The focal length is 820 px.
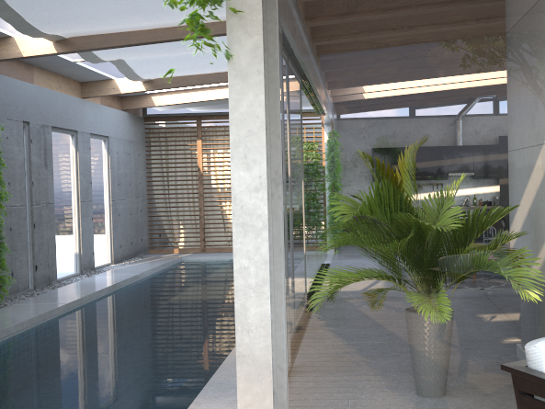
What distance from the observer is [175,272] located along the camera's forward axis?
14.9 metres

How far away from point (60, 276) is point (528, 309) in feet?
33.3

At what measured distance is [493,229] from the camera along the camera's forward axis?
4566mm

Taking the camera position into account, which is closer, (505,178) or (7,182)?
(505,178)

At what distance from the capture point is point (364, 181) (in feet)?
15.2

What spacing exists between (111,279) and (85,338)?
4.82 m

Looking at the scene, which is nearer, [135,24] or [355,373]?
[355,373]

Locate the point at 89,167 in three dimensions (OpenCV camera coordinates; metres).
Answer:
(-3.25, -0.65, 14.76)

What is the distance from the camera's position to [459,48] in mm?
4558

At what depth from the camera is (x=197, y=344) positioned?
8.06 metres

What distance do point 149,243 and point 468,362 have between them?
14.6m

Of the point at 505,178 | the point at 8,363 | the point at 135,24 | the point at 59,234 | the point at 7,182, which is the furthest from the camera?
the point at 59,234

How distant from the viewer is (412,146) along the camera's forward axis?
4.60 meters

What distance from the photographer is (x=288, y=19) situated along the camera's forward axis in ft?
15.3

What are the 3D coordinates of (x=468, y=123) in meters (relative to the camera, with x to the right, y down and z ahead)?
(1.11, -0.46, 4.56)

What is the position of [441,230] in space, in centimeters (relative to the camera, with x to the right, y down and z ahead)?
(96, 15, 460)

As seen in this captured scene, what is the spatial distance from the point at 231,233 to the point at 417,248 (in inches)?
570

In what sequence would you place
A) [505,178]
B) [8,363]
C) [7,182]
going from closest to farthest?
[505,178]
[8,363]
[7,182]

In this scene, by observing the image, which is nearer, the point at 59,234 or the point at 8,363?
the point at 8,363

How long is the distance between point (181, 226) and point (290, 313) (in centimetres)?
1431

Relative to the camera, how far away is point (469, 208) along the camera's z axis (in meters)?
4.58

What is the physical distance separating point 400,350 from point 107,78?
1099 cm

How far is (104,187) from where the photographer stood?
15800 mm
